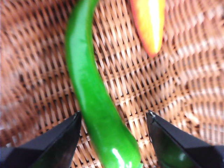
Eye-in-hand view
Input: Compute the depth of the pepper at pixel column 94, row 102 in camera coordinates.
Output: 0.115 meters, roughly.
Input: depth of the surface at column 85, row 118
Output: Around 0.117 meters.
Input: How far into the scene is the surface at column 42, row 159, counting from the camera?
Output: About 0.074 meters.
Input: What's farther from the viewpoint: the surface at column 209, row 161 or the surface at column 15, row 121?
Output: Probably the surface at column 15, row 121.
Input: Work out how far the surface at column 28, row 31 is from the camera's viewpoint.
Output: About 0.138 meters.
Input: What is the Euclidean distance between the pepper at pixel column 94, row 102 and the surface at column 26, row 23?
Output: ~0.092 meters
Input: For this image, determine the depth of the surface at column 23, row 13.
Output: I'd estimate 0.135 meters.
